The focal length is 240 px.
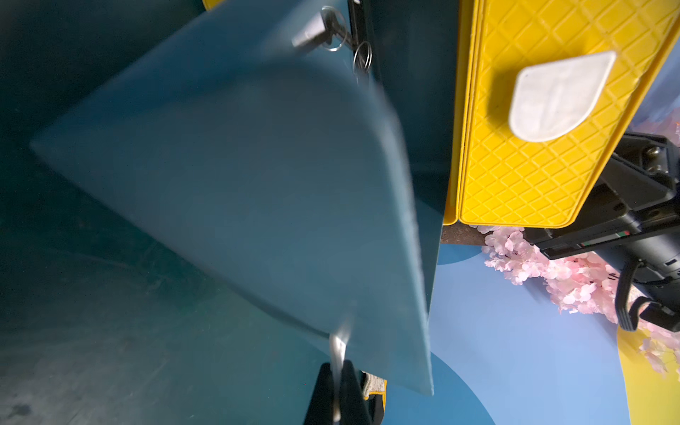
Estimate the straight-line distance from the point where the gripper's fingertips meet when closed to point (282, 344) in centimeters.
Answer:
15.6

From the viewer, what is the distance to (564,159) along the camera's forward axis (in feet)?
0.481

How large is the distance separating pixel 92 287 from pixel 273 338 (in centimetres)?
14.4

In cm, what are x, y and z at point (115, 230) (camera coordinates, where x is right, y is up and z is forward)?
(-10.2, -0.2, 10.9)

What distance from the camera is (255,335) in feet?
0.648

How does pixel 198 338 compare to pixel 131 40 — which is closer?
pixel 131 40

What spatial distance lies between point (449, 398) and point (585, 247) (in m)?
0.526

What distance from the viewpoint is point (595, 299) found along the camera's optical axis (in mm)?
465

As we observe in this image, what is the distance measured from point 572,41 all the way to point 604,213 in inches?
6.36

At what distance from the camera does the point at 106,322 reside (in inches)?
4.27

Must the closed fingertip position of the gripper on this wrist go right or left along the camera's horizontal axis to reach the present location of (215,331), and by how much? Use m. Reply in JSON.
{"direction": "left", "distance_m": 0.082}

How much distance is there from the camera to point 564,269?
46.5 centimetres

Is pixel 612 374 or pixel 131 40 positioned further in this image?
pixel 612 374

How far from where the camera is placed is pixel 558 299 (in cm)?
51.8

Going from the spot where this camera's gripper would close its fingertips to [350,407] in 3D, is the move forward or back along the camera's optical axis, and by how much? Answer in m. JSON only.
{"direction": "back", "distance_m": 0.028}

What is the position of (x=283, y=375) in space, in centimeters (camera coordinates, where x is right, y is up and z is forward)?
(-5.2, -13.9, 23.6)

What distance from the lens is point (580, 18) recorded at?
101 mm

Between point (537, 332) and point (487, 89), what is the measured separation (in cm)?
66.3

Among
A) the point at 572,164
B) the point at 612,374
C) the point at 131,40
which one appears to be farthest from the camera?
the point at 612,374

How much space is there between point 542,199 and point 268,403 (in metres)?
0.273

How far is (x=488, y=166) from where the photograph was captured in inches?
6.37

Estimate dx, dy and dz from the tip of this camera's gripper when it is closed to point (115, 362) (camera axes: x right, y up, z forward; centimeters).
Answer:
(-10.5, -1.0, 1.7)

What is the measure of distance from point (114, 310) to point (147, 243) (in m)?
0.031

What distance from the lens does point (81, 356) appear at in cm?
10.1

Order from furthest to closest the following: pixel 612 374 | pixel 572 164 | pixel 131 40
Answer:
1. pixel 612 374
2. pixel 572 164
3. pixel 131 40

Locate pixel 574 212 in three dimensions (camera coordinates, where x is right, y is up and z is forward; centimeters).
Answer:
(17.2, 0.9, 17.0)

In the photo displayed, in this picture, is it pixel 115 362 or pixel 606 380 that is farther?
pixel 606 380
